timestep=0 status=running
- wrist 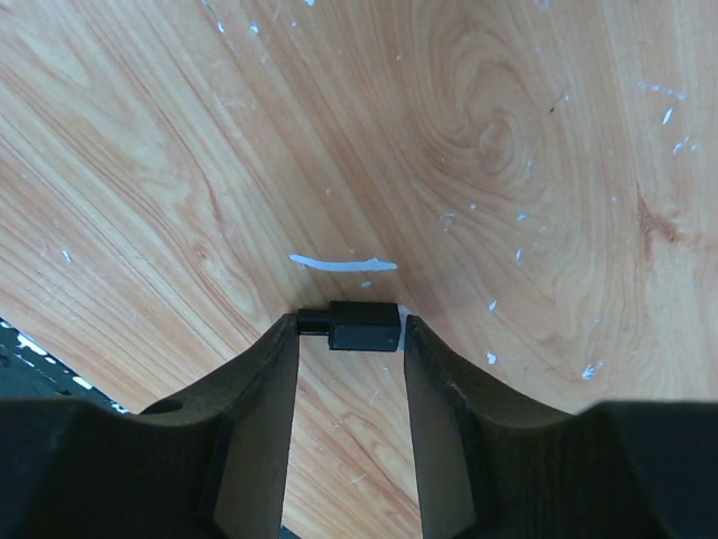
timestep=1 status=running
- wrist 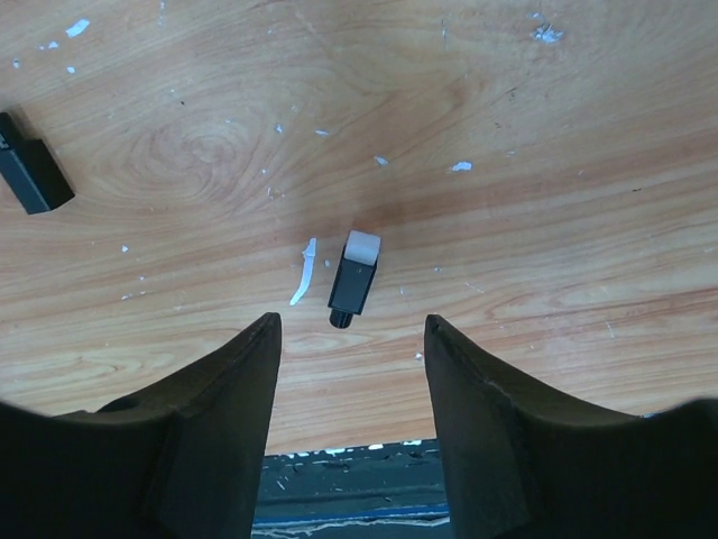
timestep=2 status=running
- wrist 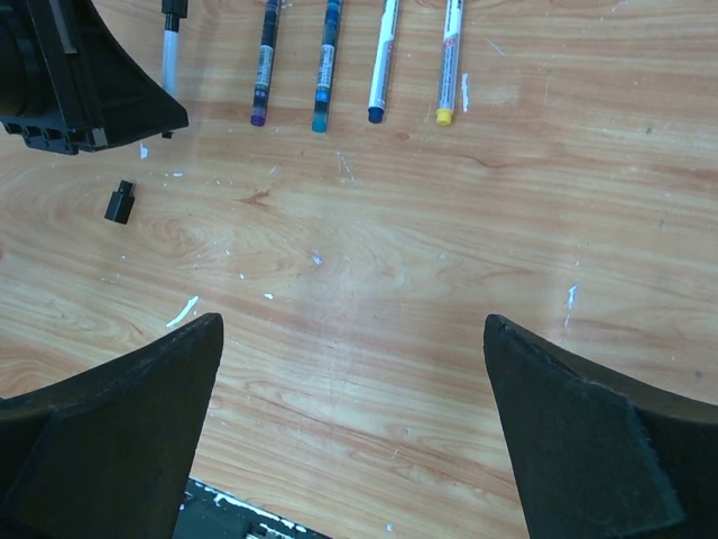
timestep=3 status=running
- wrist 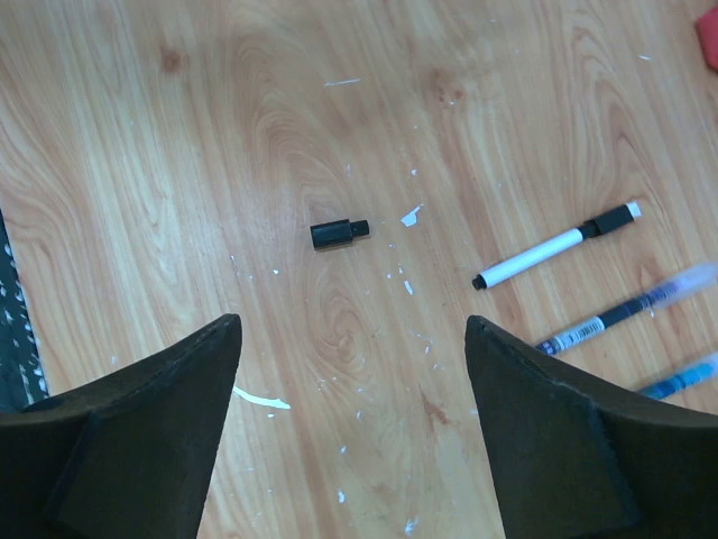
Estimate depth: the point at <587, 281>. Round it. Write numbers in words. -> eleven inches
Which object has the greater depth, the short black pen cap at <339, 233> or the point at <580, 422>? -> the short black pen cap at <339, 233>
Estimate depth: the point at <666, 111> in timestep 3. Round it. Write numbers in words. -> eleven inches
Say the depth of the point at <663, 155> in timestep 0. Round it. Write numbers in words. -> five inches
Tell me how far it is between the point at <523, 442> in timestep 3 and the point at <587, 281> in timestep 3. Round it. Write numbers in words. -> eight inches
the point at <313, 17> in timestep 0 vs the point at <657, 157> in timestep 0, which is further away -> the point at <657, 157> in timestep 0
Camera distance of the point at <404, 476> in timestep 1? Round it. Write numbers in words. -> ten inches
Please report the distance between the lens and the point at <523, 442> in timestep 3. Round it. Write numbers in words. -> four inches
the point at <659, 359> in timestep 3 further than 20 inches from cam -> no
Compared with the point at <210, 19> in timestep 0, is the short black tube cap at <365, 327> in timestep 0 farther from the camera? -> yes
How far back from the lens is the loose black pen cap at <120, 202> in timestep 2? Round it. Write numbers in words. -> thirteen inches
